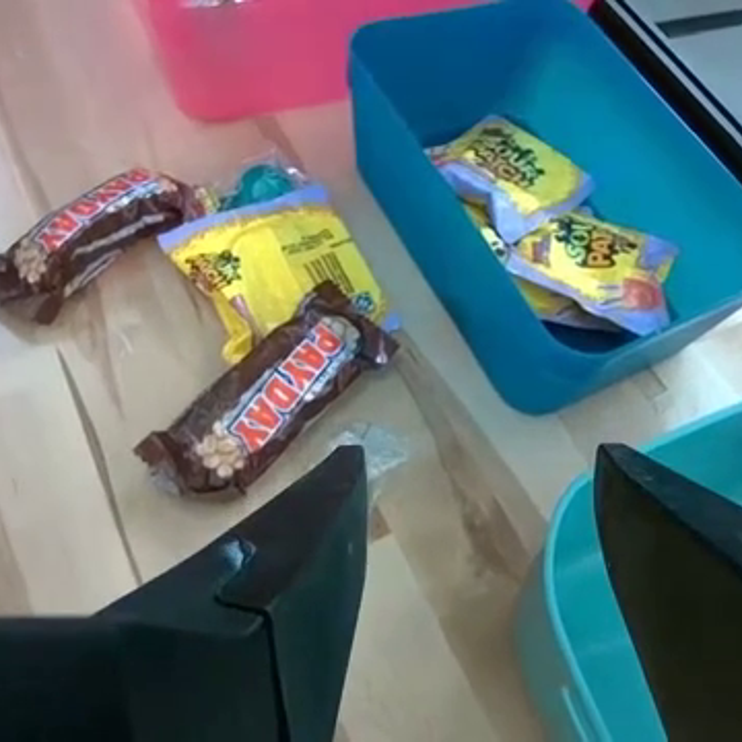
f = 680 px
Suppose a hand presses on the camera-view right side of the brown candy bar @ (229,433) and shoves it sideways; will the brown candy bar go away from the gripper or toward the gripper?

away from the gripper

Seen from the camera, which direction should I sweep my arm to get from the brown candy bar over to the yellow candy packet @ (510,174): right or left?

right

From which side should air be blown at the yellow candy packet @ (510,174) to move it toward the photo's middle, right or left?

right

